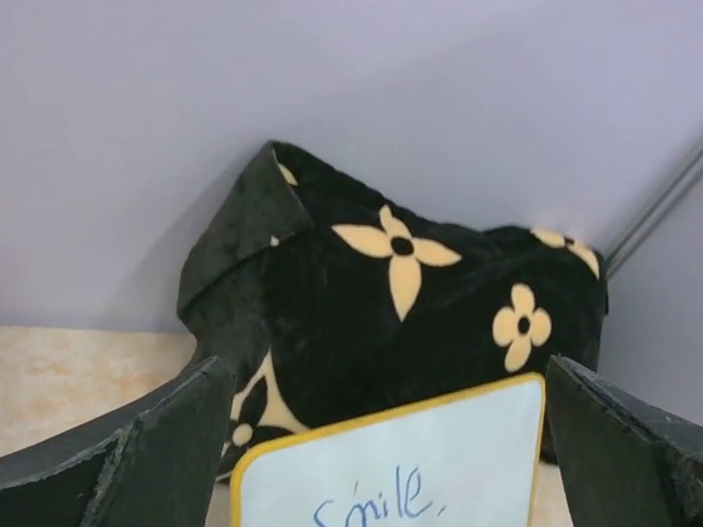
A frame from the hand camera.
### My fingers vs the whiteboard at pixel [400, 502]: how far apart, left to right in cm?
Probably 1.1 cm right.

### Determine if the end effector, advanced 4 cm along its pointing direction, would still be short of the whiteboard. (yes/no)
Yes.

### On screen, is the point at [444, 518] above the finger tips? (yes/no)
No.

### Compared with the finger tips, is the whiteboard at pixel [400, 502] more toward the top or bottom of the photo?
The whiteboard at pixel [400, 502] is closer to the bottom edge than the finger tips.

